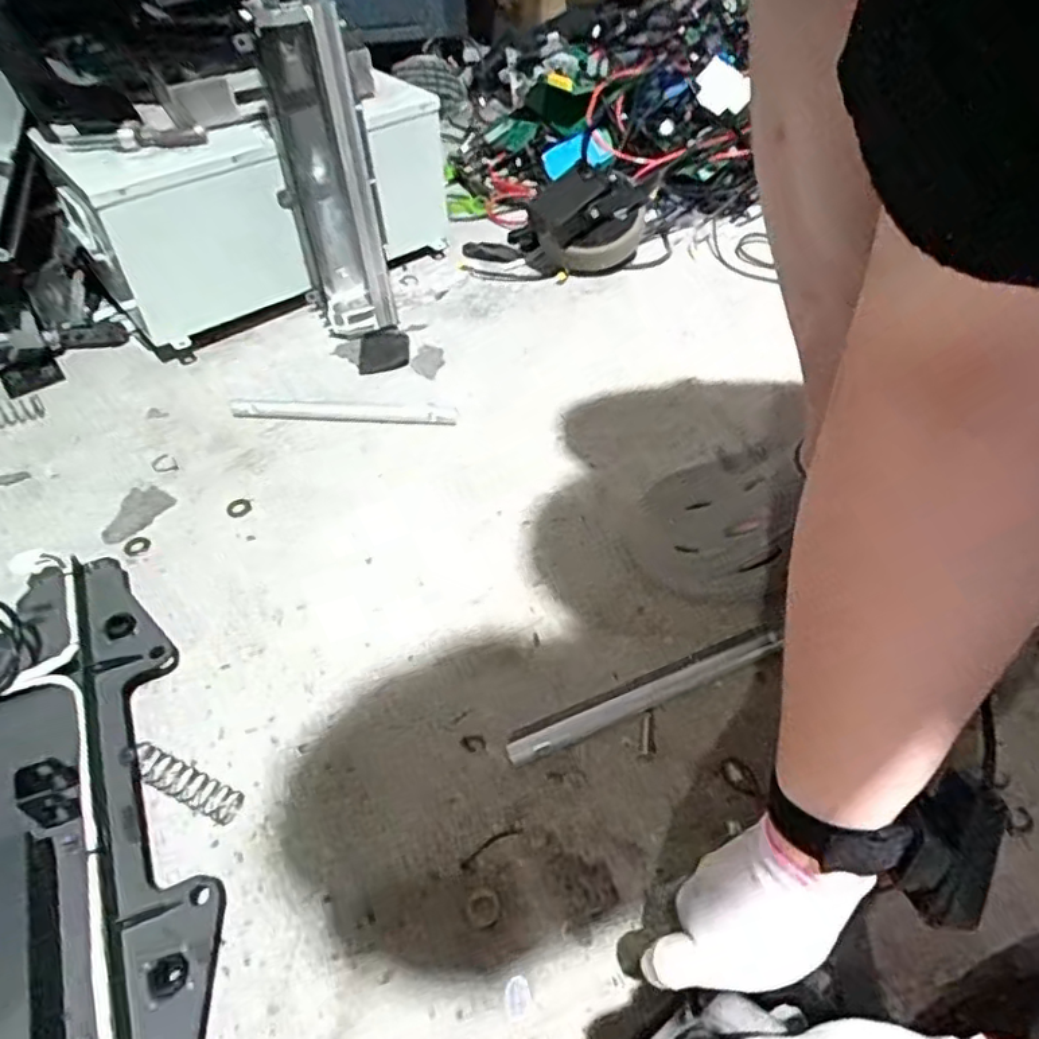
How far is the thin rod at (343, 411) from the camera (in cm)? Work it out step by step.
Opposite edges: (229, 407), (457, 417)
Real size ≈ 25.6 cm
Size in pixels = √((457 - 229)² + (417 - 407)²) = 228 px
Focal length ≈ 760 px
Depth = focal length × real size / size in pixels = 760 × 25.6 / 228 = 85.3 cm
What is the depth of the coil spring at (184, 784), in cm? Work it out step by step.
Opposite edges: (136, 753), (239, 813)
Real size ≈ 8.9 cm
Size in pixels = √((239 - 136)² + (813 - 753)²) = 119 px
Depth = focal length × real size / size in pixels = 760 × 8.9 / 119 = 56.8 cm
